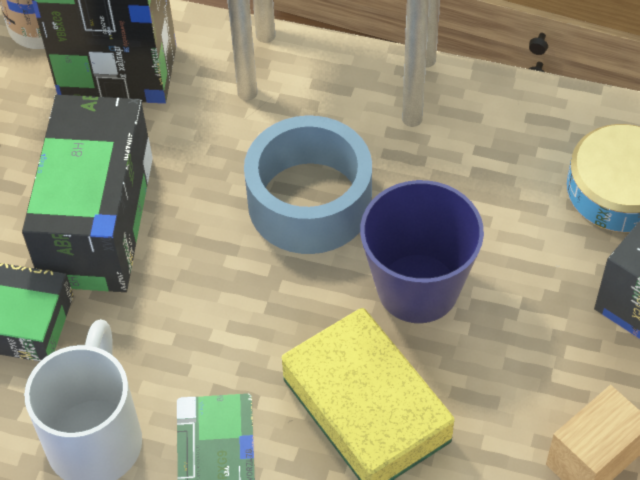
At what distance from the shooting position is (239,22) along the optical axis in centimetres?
112.0

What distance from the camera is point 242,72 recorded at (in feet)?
3.836

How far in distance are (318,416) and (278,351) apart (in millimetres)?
72

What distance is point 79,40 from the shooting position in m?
1.140

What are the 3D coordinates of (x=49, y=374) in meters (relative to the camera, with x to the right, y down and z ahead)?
(-0.185, 0.092, 0.989)

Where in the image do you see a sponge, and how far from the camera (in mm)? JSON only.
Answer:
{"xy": [367, 398], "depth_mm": 1004}

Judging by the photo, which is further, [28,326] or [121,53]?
[121,53]

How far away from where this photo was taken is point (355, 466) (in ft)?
3.269

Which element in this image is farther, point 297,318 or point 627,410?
point 297,318

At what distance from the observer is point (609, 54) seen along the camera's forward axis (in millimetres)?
2029

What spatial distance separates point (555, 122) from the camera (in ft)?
3.869

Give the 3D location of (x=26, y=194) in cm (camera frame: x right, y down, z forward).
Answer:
(-23.3, -3.6, 115.0)

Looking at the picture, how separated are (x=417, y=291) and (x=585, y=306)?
145mm

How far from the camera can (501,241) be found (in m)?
1.116

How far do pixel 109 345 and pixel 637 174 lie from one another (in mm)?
419

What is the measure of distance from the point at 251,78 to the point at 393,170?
13.9 cm

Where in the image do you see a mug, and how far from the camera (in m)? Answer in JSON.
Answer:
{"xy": [83, 404], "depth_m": 1.041}

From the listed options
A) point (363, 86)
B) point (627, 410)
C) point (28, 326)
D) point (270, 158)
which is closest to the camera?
point (627, 410)

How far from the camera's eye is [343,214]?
108.2 cm
